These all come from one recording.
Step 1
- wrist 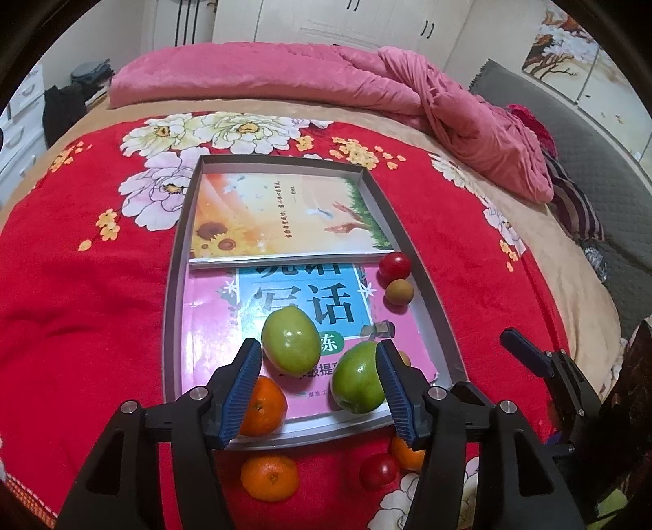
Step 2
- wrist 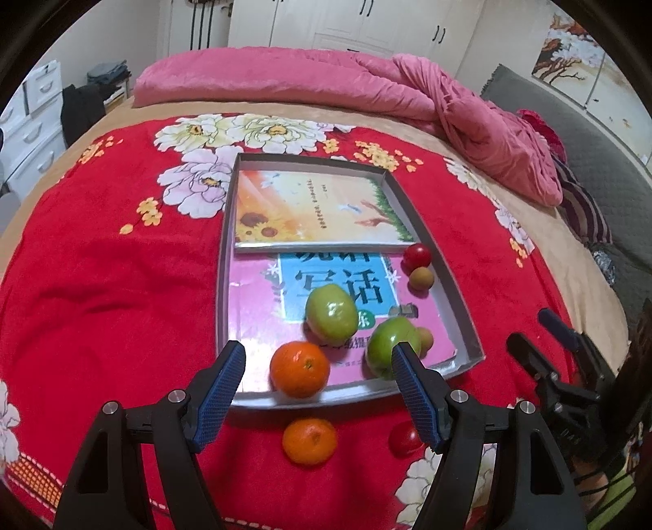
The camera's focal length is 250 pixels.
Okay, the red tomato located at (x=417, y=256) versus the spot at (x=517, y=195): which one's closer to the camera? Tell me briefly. The red tomato located at (x=417, y=256), I think.
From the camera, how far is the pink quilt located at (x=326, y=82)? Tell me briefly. Close to 530 mm.
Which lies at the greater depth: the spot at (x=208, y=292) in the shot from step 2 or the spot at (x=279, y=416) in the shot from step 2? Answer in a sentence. The spot at (x=208, y=292) in the shot from step 2 is the farther one.
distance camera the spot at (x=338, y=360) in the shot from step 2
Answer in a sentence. Its depth is about 199 mm.
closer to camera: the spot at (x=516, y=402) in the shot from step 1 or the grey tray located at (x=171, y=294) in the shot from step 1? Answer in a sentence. The grey tray located at (x=171, y=294) in the shot from step 1 is the nearer one.
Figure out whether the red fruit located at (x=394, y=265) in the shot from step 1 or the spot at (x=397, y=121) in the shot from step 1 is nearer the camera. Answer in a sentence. That would be the red fruit located at (x=394, y=265) in the shot from step 1.
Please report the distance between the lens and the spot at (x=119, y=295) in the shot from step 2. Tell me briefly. Approximately 183 mm.
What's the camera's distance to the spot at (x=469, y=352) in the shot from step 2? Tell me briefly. Estimated at 209 mm.
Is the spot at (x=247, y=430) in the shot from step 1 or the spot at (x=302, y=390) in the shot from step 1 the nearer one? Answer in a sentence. The spot at (x=247, y=430) in the shot from step 1 is nearer the lens.
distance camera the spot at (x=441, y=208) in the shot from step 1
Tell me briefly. About 352 mm.
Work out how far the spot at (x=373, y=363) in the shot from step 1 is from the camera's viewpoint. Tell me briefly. 159 mm.
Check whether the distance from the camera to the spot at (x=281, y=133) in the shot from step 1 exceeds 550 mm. No.
